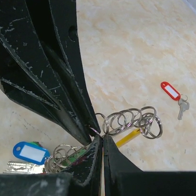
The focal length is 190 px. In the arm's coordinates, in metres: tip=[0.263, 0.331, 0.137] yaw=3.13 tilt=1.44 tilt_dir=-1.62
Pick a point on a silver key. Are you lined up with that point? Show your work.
Silver key: pixel (19, 167)
Where the gripper would land if lowered straight down: (77, 175)
Gap right in the image: about -0.074 m
Gap up in the image: about 0.004 m
Image right, in the arm's axes = (cos(yaw), sin(yaw)) = (cos(3.13), sin(3.13)) = (-1.000, 0.012)
Image up, in the arm's axes = (-sin(yaw), cos(yaw)) = (-0.012, -1.000)
Move = gap right * image right + gap up * image up = -0.074 * (-1.000, 0.012) + 0.004 * (-0.012, -1.000) = (0.074, -0.005) m
New position = tip + move = (0.263, 0.331) + (0.074, -0.005) = (0.337, 0.326) m
Length of the move = sqrt(0.074^2 + (-0.005)^2) = 0.074 m
Lined up (within 0.02 m)? 0.074 >= 0.02, so no
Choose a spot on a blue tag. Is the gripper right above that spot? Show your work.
Blue tag: pixel (30, 151)
Where the gripper would land if lowered straight down: (77, 175)
Gap right in the image: about -0.063 m
Gap up in the image: about 0.020 m
Image right, in the arm's axes = (cos(yaw), sin(yaw)) = (cos(3.13), sin(3.13)) = (-1.000, 0.012)
Image up, in the arm's axes = (-sin(yaw), cos(yaw)) = (-0.012, -1.000)
Move = gap right * image right + gap up * image up = -0.063 * (-1.000, 0.012) + 0.020 * (-0.012, -1.000) = (0.063, -0.021) m
New position = tip + move = (0.263, 0.331) + (0.063, -0.021) = (0.326, 0.310) m
Length of the move = sqrt(0.063^2 + (-0.021)^2) = 0.066 m
Lined up (within 0.02 m)? 0.066 >= 0.02, so no
